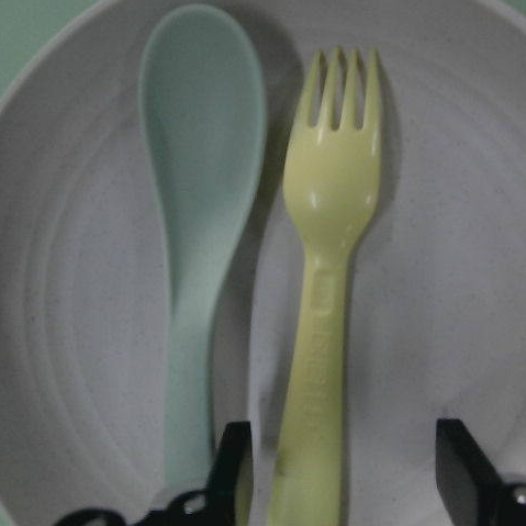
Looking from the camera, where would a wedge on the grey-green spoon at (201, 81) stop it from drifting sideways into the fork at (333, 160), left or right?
Right
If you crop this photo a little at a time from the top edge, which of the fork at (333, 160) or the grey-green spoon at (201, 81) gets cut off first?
The grey-green spoon
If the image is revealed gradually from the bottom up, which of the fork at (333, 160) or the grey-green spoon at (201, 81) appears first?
The fork
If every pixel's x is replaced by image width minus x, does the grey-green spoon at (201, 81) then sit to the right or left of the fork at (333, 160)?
Right
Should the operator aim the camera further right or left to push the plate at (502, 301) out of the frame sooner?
Left
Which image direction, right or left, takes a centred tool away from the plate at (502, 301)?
Left
